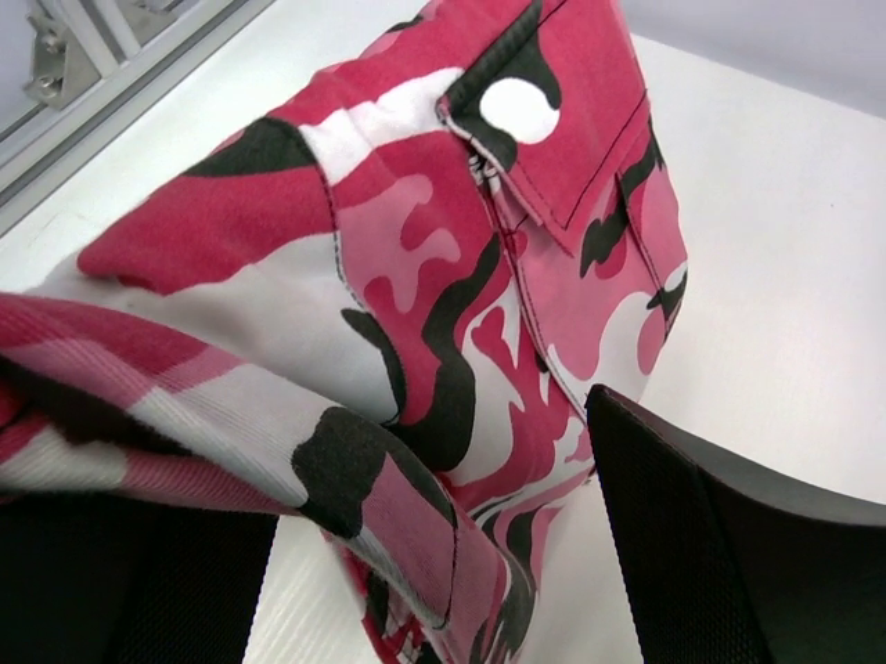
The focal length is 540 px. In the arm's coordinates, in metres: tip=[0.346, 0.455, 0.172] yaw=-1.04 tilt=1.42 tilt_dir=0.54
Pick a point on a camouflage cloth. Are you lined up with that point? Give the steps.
Camouflage cloth: at (457, 347)
Spot straight below the gripper: (445, 399)
Error right in the picture ~ 0.004 m
Error up in the picture ~ 0.022 m
Picture right, in the arm's axes = (cos(yaw), sin(yaw)) = (cos(-1.04), sin(-1.04)) = (0.506, -0.862)
Picture up, in the arm's axes = (-sin(yaw), cos(yaw)) = (0.862, 0.506)
Move = error right * picture right + error up * picture up = 0.004 * (0.506, -0.862) + 0.022 * (0.862, 0.506) = (0.021, 0.008) m
Goal = tip + move = (0.346, 0.455) + (0.021, 0.008) = (0.367, 0.463) m
Length of the move = sqrt(0.021**2 + 0.008**2) = 0.022 m
Lined up (within 0.02 m)? 0.022 >= 0.02, so no
